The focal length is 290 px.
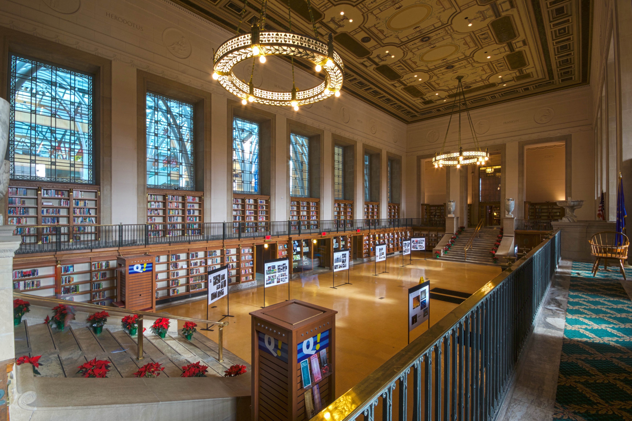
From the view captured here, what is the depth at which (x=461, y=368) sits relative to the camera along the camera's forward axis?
1622 mm

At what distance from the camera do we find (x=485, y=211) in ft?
78.5

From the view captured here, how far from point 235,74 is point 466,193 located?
17.9 m

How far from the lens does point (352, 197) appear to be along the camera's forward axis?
1931 centimetres

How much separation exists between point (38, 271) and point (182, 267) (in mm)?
3628

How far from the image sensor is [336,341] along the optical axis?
262 inches

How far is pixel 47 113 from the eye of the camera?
8.65 m

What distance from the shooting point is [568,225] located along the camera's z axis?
884cm

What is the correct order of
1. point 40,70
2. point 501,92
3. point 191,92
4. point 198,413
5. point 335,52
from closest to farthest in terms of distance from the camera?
point 198,413
point 335,52
point 40,70
point 191,92
point 501,92

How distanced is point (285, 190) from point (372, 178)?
941 cm

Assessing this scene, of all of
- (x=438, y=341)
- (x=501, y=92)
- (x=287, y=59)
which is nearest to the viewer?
(x=438, y=341)

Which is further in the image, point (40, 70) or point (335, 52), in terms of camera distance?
point (40, 70)

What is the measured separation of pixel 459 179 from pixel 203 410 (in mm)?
22054

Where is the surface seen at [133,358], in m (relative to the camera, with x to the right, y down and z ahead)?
(-3.23, 2.61, 5.14)

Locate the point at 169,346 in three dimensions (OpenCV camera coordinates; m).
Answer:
(-3.02, 2.81, 6.01)

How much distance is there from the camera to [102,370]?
4000mm

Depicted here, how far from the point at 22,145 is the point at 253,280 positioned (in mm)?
8407

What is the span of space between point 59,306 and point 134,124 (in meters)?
6.36

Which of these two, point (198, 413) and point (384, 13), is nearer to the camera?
point (198, 413)

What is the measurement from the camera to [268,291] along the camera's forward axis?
437 inches

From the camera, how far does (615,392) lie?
2.03 m

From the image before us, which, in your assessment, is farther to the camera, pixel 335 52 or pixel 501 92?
pixel 501 92

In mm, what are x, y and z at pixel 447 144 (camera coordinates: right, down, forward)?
(9963, -5023, 22016)
